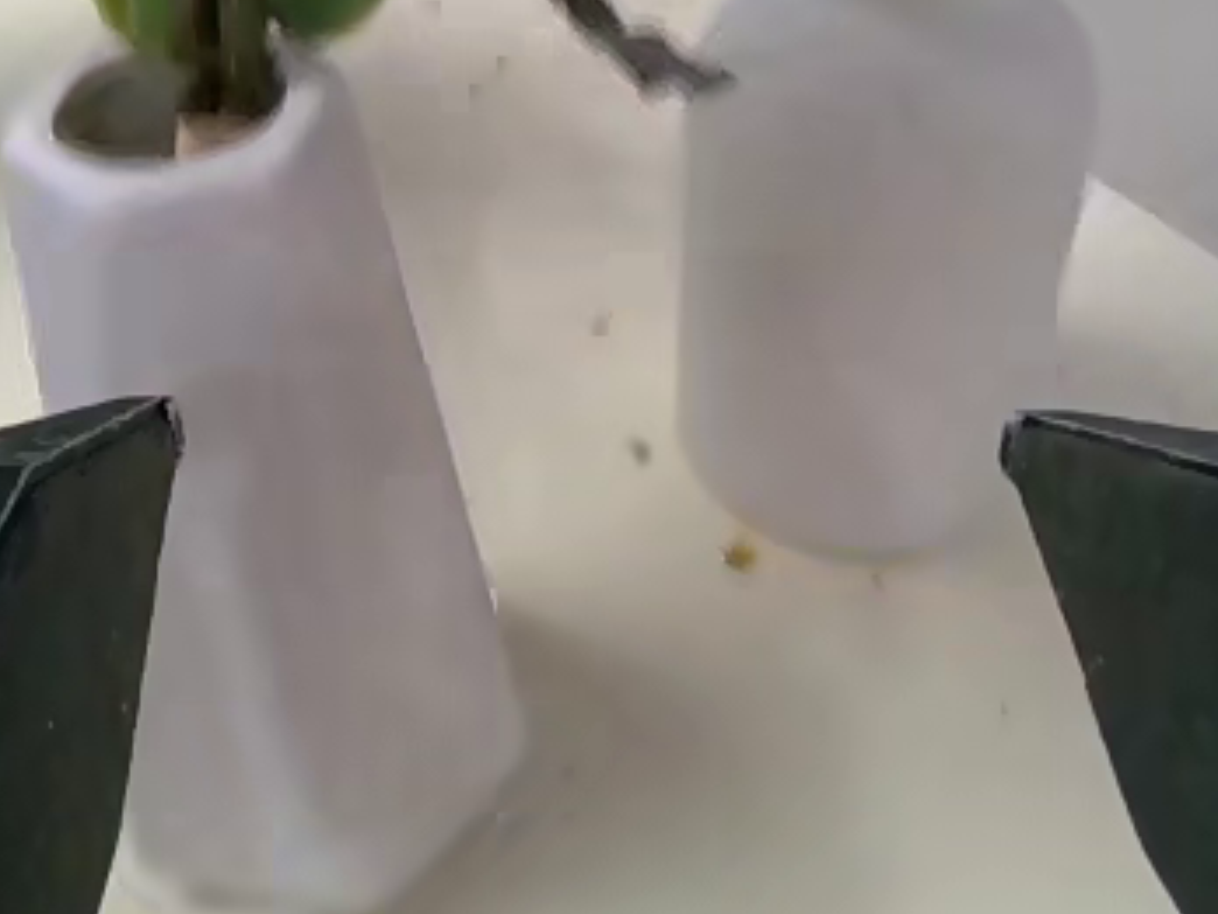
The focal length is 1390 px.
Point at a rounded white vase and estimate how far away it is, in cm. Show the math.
Location: (890, 159)
Edge pixels: (684, 189), (1079, 208)
Apparent span = √((1079 - 684)² + (208 - 189)²) = 395 px
True span ≈ 8.3 cm
Distance from the camera = focal length · true span / apparent span = 1390 · 8.3 / 395 = 29.2 cm
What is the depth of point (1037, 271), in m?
0.296
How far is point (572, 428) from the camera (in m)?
0.363
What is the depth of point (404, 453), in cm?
22.2
